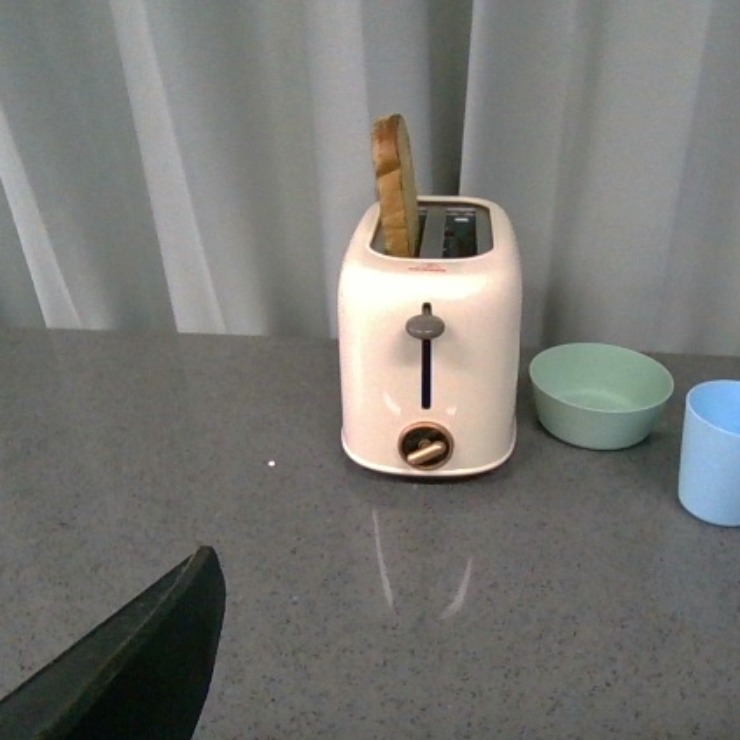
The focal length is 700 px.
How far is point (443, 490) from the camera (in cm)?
52.5
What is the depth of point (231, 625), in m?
0.41
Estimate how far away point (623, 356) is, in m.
0.64
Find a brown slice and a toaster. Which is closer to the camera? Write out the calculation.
Brown slice: pixel (392, 161), depth ~ 48.6 cm
Toaster: pixel (427, 324), depth ~ 44.0 cm
Comparison: 44.0 < 48.6
Closer: toaster
